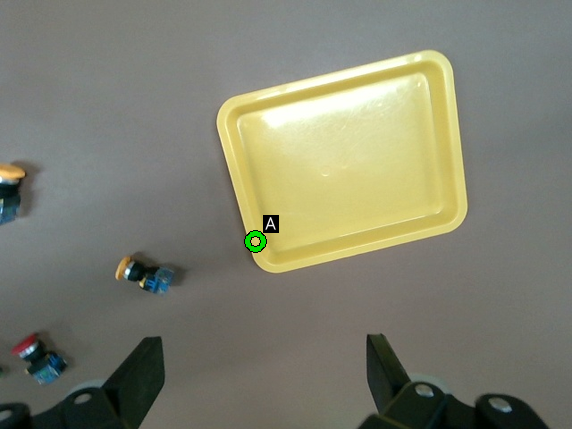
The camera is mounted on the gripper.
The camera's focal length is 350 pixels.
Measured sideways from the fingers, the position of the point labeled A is 3.5 centimeters left.
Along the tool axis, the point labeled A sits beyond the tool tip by 35.6 centimeters.
